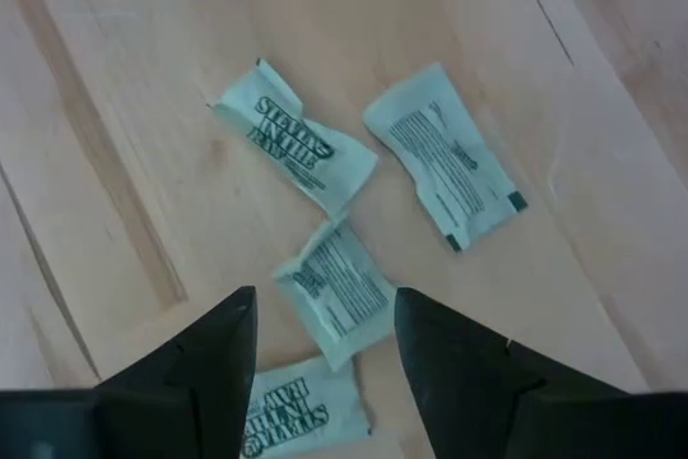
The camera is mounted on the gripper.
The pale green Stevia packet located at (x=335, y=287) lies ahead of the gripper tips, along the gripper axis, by 3.5 cm.
